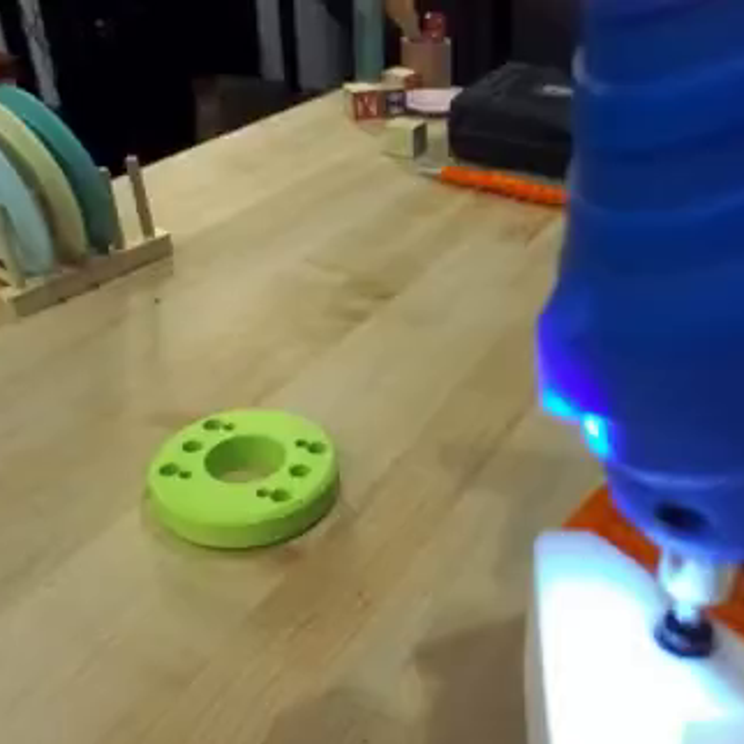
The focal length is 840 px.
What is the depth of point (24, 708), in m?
0.316
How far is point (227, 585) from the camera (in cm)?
37.1
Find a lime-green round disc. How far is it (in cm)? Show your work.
Pixel: (243, 481)
Opposite edges: (146, 479), (338, 479)
Span in the image = 338 - 146 = 192 px
True span: about 8.8 cm
Depth = focal length * true span / span in the image = 840 * 8.8 / 192 = 38.5 cm
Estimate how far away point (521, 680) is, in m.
0.340
